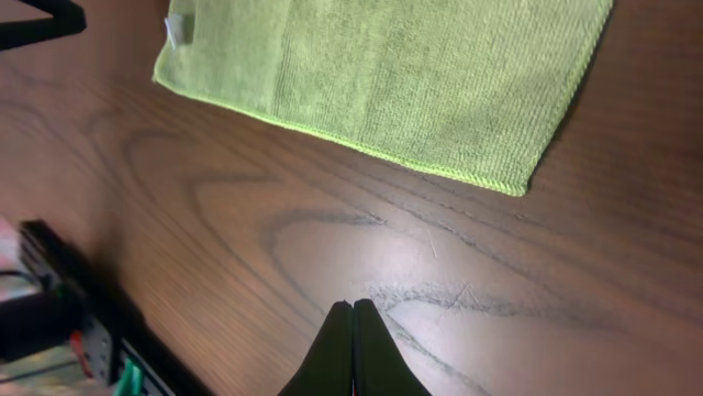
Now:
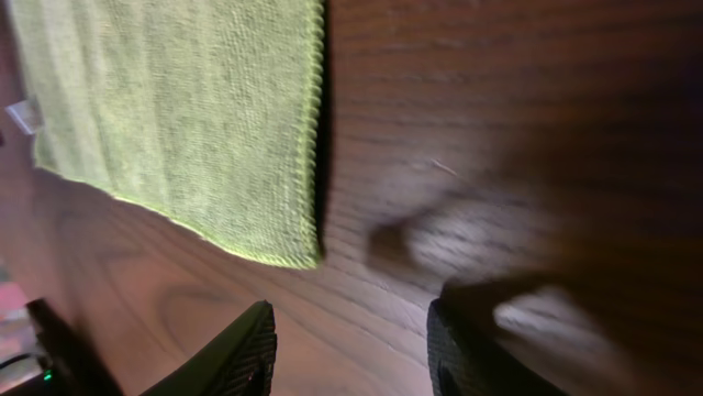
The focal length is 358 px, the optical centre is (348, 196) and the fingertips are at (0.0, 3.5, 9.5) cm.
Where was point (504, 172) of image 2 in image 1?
out of view
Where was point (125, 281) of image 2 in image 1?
[220, 204]
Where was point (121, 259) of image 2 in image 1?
[225, 183]
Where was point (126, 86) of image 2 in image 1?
[343, 29]
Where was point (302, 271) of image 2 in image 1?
[502, 198]
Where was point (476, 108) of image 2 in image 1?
out of view
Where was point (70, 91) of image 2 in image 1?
[244, 21]
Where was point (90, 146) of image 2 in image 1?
[247, 73]
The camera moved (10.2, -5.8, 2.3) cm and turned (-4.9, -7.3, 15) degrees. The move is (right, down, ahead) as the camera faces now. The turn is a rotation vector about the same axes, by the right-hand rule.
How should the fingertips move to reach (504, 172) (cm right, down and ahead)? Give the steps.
Match in image 1: out of view, so can't triangulate
Depth ≈ 7.6 cm
Right of the camera = (x - centre x) × depth / focal length = (504 - 348) × 7.6 / 358 = 3.3 cm
Down from the camera = (y - centre y) × depth / focal length = (172 - 196) × 7.6 / 358 = -0.5 cm
Offset = (right, down, depth) - fingertips = (3.3, -0.5, 7.6) - (0.0, 3.5, 9.5) = (3.3, -4.0, -1.9) cm
Is that point where the fingertips would close? no
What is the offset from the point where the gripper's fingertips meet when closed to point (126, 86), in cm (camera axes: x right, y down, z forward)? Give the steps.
Match in image 1: (343, 29)
Lens distortion: small
Corrected for the turn = (343, 29) rotated by (4.9, 7.3, -15) degrees = (340, -8)
Disparity in x = 340 - 126 = 214 px
Pixels from centre = 340 - 348 = -8 px
Depth = (focal length × move right - pixels from centre × move ahead) / disparity = (358 × 10.2 - (-8) × 2.3) / 214 = (3651.6 - (-18.4)) / 214 = 3670 / 214 = 17.1 cm
Right of the camera = (x - centre x) × depth / focal length = (126 - 348) × 17.1 / 358 = -10.6 cm
Down from the camera = (y - centre y) × depth / focal length = (86 - 196) × 17.1 / 358 = -5.3 cm
Offset = (right, down, depth) - fingertips = (-10.6, -5.3, 17.1) - (0.0, 3.5, 9.5) = (-10.6, -8.8, 7.6) cm
Is that point where the fingertips would close? no
